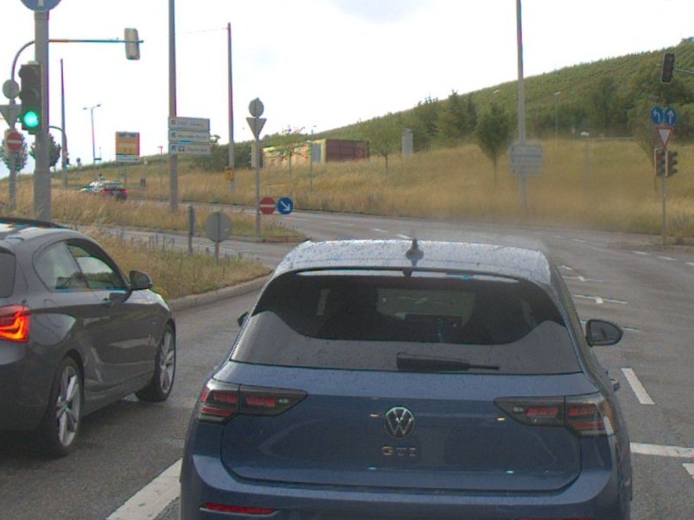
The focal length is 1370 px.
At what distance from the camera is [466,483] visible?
4.79 metres

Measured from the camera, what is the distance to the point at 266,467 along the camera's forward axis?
4844mm

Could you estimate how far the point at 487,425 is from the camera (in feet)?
15.6

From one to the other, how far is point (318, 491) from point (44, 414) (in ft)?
13.3

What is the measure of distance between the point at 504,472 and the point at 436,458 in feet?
0.79

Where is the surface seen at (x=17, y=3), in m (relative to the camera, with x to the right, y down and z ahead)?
(-4.25, -3.16, 17.97)

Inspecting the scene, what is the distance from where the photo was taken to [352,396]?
4.83m

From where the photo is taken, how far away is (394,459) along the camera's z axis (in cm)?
479

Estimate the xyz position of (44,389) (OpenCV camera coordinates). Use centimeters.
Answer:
(-183, 74, 847)

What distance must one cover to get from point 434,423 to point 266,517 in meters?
0.65

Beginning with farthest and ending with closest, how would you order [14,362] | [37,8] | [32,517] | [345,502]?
[37,8], [14,362], [32,517], [345,502]

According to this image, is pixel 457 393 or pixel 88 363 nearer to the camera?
pixel 457 393

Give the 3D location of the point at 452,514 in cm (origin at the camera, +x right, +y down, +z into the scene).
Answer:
(37, 84, 475)

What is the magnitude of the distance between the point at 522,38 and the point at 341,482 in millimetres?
64244

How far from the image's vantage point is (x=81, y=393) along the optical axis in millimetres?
9224

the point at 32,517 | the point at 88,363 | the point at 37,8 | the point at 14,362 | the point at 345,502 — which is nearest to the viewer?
the point at 345,502

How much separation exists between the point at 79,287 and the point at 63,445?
122cm

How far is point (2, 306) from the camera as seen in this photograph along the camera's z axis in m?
8.41

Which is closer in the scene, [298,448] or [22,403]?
[298,448]

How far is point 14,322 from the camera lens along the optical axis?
8480 mm

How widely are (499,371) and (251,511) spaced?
95cm

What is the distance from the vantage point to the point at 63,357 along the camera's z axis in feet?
28.4
